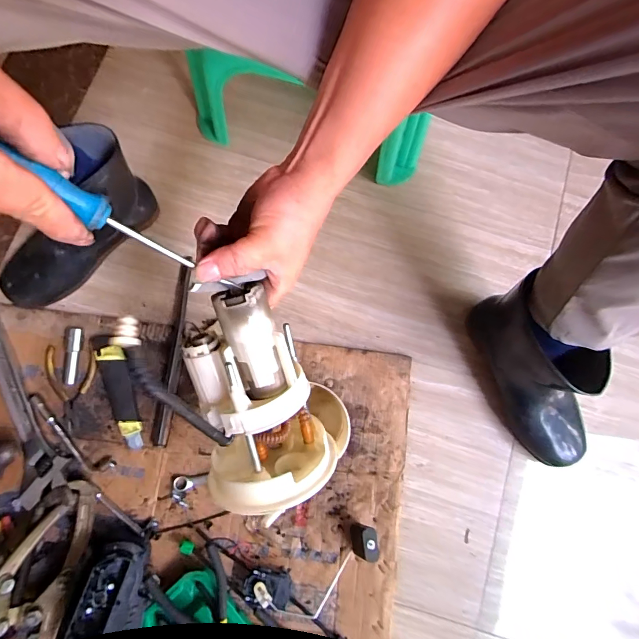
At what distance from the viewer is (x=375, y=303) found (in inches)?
23.55

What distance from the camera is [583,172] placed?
0.610 meters

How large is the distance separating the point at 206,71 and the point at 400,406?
524mm

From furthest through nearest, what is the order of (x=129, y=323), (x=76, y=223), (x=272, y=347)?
1. (x=272, y=347)
2. (x=129, y=323)
3. (x=76, y=223)

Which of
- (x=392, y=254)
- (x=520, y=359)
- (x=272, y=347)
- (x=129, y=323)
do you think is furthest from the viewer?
(x=392, y=254)

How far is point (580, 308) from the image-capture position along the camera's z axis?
14.31 inches

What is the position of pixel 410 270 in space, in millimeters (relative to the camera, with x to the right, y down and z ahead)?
(141, -77, 603)

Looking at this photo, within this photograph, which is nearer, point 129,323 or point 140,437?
point 129,323

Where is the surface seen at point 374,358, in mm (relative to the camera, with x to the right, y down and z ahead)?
(81, 58, 575)

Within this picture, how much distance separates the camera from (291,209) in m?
0.276

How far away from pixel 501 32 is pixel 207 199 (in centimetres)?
47.2

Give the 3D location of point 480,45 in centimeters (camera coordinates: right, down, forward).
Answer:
(11.0, -18.7, 26.5)

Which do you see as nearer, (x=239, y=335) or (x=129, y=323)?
(x=129, y=323)

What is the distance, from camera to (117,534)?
1.630 ft

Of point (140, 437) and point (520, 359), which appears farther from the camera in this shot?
point (140, 437)

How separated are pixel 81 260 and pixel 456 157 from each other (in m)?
0.593

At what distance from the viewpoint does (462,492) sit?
1.875ft

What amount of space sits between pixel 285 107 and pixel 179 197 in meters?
0.228

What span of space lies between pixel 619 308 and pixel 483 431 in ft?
1.057

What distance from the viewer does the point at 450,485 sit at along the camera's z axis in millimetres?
572

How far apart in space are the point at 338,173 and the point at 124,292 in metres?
0.427

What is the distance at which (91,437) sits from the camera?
53.6cm

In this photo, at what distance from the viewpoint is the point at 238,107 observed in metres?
0.647
